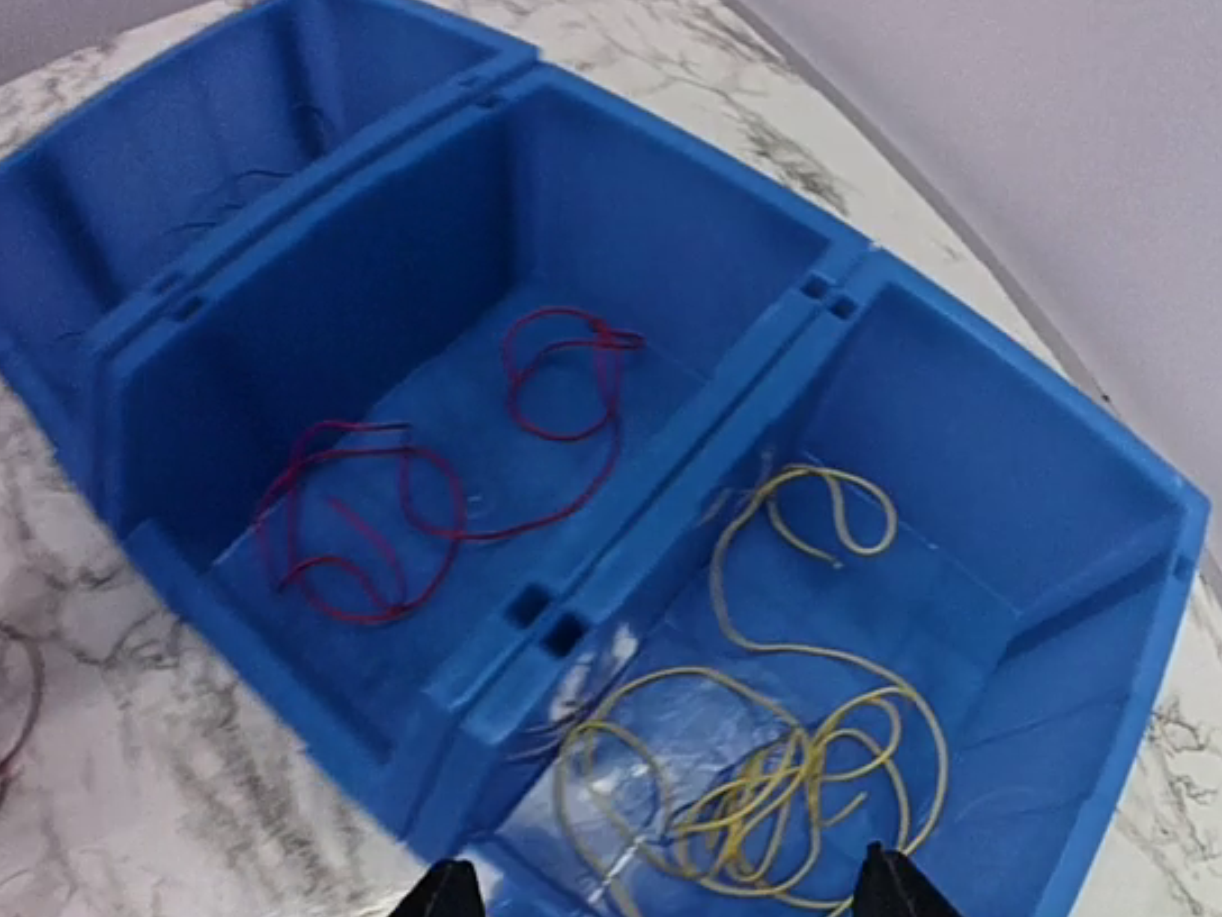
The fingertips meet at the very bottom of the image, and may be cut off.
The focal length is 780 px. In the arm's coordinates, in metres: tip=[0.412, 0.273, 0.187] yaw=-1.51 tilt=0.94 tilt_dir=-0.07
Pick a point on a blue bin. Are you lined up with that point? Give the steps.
Blue bin: pixel (1025, 601)
Spot straight below the gripper: (584, 886)
Offset right in the picture ~ 0.183 m
Offset up in the picture ~ 0.106 m
Picture right, in the arm's axes = (cos(yaw), sin(yaw)) = (cos(-1.51), sin(-1.51)) = (0.061, -0.998)
Picture up, in the arm's axes = (-sin(yaw), cos(yaw)) = (0.998, 0.061)
Move = offset right * picture right + offset up * picture up = 0.183 * (0.061, -0.998) + 0.106 * (0.998, 0.061) = (0.117, -0.176) m
Target = tip + move = (0.412, 0.273) + (0.117, -0.176) = (0.529, 0.097) m
Length of the move = sqrt(0.117**2 + (-0.176)**2) = 0.211 m
Lined up (within 0.02 m)? 0.211 >= 0.02, so no
